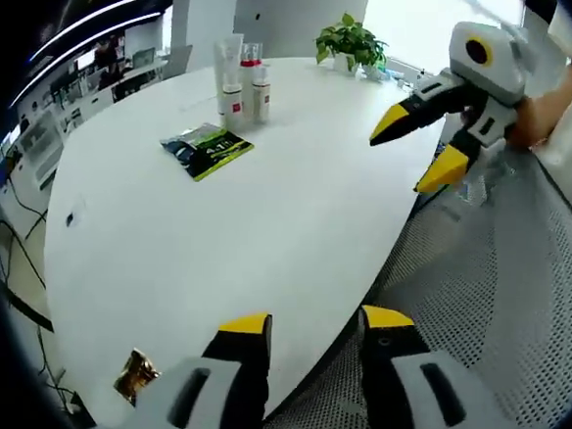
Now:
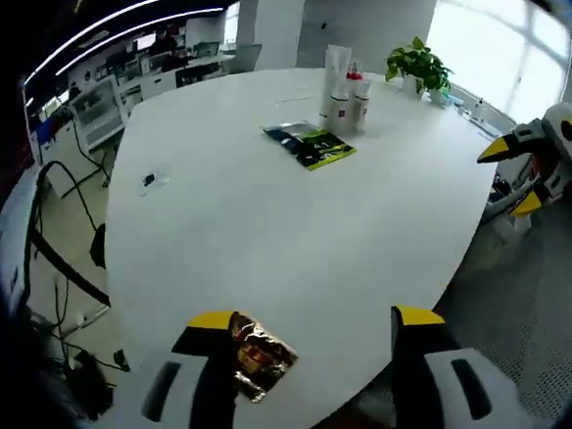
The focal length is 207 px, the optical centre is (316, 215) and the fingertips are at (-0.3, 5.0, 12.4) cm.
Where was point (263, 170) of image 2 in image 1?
[156, 190]
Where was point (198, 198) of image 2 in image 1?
[103, 231]
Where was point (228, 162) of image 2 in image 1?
[128, 186]
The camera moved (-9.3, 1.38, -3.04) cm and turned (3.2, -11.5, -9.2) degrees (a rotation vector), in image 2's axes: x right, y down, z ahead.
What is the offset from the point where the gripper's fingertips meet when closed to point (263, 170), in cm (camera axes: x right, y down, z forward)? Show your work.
Match in image 1: (156, 190)
Lens distortion: too large to triangulate
Estimated depth ≈ 29.8 cm
Right of the camera ≈ -7.8 cm
Down from the camera ≈ -6.7 cm
From the fingertips = (right, down, depth) - fingertips = (-7.8, -6.7, 29.8) - (-0.3, 5.0, 12.4) = (-7.5, -11.7, 17.4) cm
Between the fingers? no
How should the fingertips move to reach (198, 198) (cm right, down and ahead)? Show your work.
Match in image 1: (103, 231)
Lens distortion: too large to triangulate
Estimated depth ≈ 24.8 cm
Right of the camera ≈ -16.0 cm
Down from the camera ≈ -2.3 cm
From the fingertips = (right, down, depth) - fingertips = (-16.0, -2.3, 24.8) - (-0.3, 5.0, 12.4) = (-15.7, -7.3, 12.4) cm
Between the fingers? no
